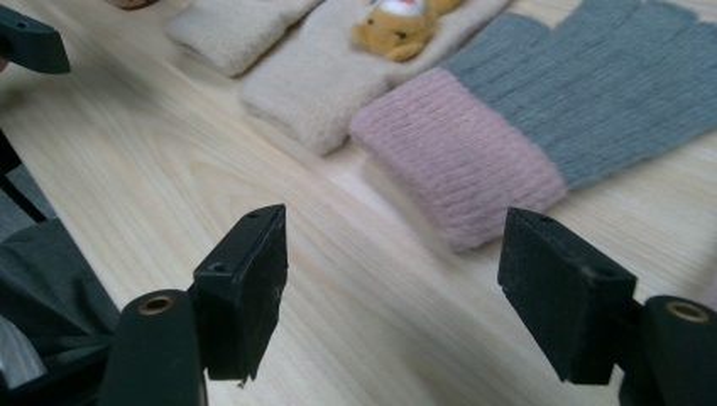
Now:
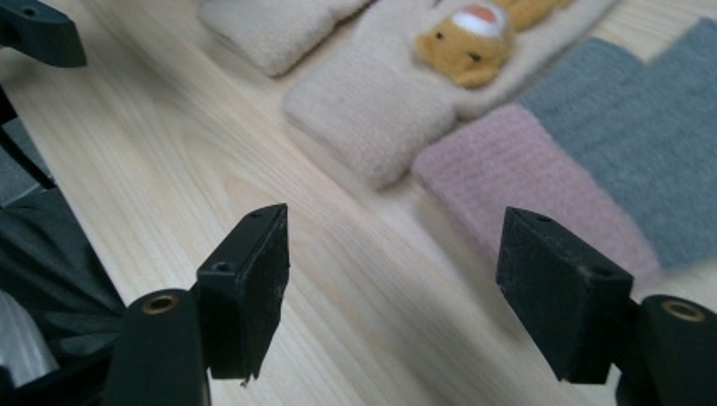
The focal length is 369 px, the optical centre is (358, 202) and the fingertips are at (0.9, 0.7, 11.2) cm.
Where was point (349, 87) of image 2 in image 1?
[295, 72]
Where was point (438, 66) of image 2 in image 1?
[373, 48]
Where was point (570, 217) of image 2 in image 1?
[484, 150]
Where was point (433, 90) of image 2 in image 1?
[368, 66]
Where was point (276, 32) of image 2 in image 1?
[232, 37]
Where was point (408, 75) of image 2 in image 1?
[346, 58]
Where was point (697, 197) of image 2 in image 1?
[593, 124]
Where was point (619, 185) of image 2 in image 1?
[528, 122]
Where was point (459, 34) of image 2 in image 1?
[385, 16]
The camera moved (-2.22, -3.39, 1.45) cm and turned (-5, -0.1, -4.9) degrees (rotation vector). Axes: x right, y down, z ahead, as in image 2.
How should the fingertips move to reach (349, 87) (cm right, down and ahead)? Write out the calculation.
Match in image 1: (295, 72)
Lens distortion: small
Corrected for the turn = (295, 72) rotated by (5, 0.1, 4.9) degrees = (307, 29)
Disparity in y = 29 - 87 = -58 px
Pixels from centre = 29 - 202 = -173 px
Depth = (focal length * move down - pixels from centre * move ahead) / disparity = (369 * (-3.39) - (-173) * 1.45) / (-58) = (-1250.91 - (-250.85)) / (-58) = -1000.06 / (-58) = 17.2 cm
Right of the camera = (x - centre x) * depth / focal length = (349 - 358) * 17.2 / 369 = -0.4 cm
Down from the camera = (y - centre y) * depth / focal length = (87 - 202) * 17.2 / 369 = -5.4 cm
From the fingertips = (right, down, depth) - fingertips = (-0.4, -5.4, 17.2) - (0.9, 0.7, 11.2) = (-1.3, -6.1, 6.0) cm
Is that point where the fingertips would close? no
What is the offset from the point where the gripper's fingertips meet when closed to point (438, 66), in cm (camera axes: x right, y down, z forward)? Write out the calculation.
Match in image 1: (373, 48)
Lens distortion: small
Corrected for the turn = (373, 48) rotated by (5, 0.1, 4.9) degrees = (389, 11)
Disparity in y = 11 - 66 = -55 px
Pixels from centre = 11 - 202 = -191 px
Depth = (focal length * move down - pixels from centre * move ahead) / disparity = (369 * (-3.39) - (-191) * 1.45) / (-55) = (-1250.91 - (-276.95)) / (-55) = -973.96 / (-55) = 17.7 cm
Right of the camera = (x - centre x) * depth / focal length = (438 - 358) * 17.7 / 369 = 3.8 cm
Down from the camera = (y - centre y) * depth / focal length = (66 - 202) * 17.7 / 369 = -6.5 cm
From the fingertips = (right, down, depth) - fingertips = (3.8, -6.5, 17.7) - (0.9, 0.7, 11.2) = (2.9, -7.2, 6.5) cm
Is that point where the fingertips would close? no
